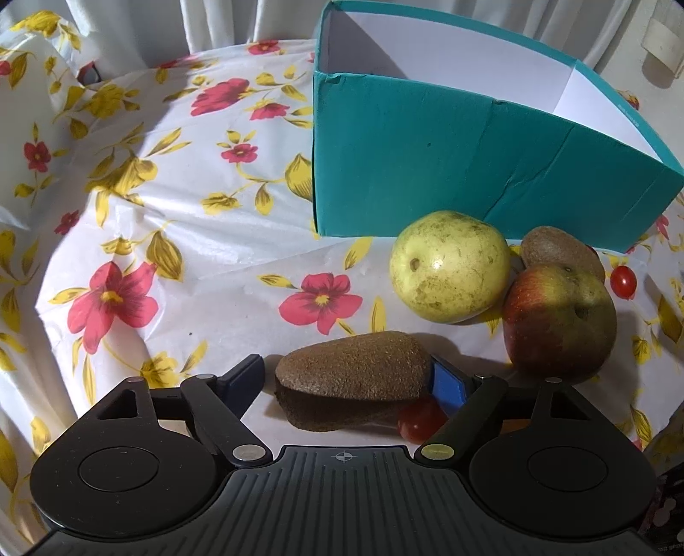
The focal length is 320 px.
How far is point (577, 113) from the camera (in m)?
0.255
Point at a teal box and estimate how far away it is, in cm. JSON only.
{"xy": [435, 110], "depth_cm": 12.1}
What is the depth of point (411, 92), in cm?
11.4
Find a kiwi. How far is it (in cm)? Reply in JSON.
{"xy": [545, 244], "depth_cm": 16.9}
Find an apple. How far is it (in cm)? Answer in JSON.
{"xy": [559, 313], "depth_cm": 12.5}
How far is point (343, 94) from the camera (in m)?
0.118
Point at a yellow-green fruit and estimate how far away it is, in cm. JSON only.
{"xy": [449, 263], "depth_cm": 13.5}
